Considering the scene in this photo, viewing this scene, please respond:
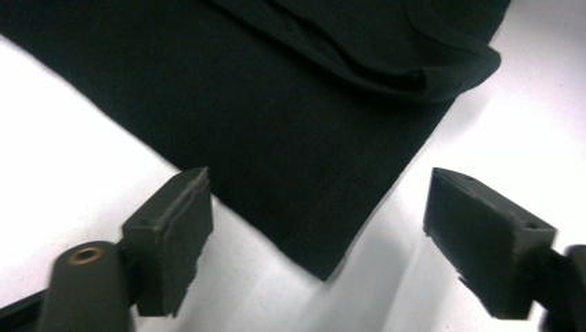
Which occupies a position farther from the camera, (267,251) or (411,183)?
(411,183)

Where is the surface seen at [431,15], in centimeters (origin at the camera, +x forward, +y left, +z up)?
(15.9, -7.4, 8.0)

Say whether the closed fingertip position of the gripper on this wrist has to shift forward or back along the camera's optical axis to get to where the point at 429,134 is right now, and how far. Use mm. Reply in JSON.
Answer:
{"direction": "forward", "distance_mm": 21}

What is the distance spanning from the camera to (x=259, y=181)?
0.366 ft

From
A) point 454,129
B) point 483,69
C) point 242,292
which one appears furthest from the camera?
point 454,129

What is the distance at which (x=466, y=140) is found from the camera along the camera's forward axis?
0.141m

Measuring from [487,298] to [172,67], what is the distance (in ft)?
0.450

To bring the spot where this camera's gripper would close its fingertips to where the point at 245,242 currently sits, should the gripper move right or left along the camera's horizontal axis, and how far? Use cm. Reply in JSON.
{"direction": "left", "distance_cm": 2.6}

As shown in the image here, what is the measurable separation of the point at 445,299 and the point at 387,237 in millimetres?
28

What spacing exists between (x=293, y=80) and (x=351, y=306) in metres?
0.096

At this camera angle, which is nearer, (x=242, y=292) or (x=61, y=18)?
(x=242, y=292)

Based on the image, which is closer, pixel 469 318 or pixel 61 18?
pixel 469 318

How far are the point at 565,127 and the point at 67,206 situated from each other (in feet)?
0.750

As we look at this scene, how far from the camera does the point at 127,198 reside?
103 mm

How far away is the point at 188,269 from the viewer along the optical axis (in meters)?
0.074

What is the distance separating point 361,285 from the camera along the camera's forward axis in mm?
101

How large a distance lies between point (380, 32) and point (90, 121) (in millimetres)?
140

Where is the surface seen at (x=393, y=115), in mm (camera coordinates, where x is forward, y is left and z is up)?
(136, -45, 23)

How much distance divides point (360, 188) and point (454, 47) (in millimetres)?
77

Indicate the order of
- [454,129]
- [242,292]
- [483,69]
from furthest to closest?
[454,129] > [483,69] > [242,292]

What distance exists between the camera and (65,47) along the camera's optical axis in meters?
0.128

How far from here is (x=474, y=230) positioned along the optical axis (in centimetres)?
7.2

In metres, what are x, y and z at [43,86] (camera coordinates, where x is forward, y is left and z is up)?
(0.119, 0.100, 0.032)

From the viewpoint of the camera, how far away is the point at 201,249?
0.271 ft

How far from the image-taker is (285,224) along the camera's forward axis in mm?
105

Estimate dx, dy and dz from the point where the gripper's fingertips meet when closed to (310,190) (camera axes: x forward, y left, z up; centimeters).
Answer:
(0.0, 0.3, -0.2)

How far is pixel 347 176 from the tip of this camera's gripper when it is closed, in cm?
1.3
